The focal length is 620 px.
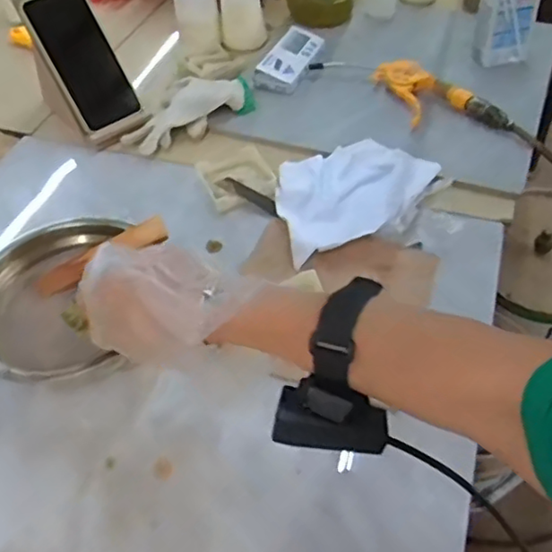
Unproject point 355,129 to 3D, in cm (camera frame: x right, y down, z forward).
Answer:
(10.4, -19.3, 80.0)

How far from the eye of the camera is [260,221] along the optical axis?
0.655 metres

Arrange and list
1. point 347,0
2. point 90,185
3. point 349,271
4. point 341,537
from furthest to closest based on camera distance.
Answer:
1. point 347,0
2. point 90,185
3. point 349,271
4. point 341,537

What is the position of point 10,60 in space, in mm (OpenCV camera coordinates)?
(-440, -358, 1022)

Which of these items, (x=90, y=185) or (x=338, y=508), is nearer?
(x=338, y=508)

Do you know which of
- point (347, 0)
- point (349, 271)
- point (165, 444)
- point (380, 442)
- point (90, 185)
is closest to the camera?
point (380, 442)

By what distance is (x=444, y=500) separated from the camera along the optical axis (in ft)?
1.526

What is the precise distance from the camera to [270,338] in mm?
391

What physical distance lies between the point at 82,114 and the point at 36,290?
293 millimetres

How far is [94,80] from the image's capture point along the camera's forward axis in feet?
2.560

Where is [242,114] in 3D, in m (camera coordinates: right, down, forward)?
(-0.043, -0.209, 0.790)

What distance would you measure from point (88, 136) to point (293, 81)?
0.276 metres

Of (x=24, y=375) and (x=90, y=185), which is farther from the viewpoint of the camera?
(x=90, y=185)

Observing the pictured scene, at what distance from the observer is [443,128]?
785 mm

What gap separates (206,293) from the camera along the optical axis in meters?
0.414

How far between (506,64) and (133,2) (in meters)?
0.627

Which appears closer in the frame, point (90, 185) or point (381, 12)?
point (90, 185)

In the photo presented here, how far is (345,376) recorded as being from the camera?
37.4 centimetres

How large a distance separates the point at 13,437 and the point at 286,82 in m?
0.539

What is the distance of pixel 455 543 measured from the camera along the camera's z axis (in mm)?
447

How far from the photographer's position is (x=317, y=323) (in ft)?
1.237

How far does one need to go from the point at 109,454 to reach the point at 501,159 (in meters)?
0.560

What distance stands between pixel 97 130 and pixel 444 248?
453mm
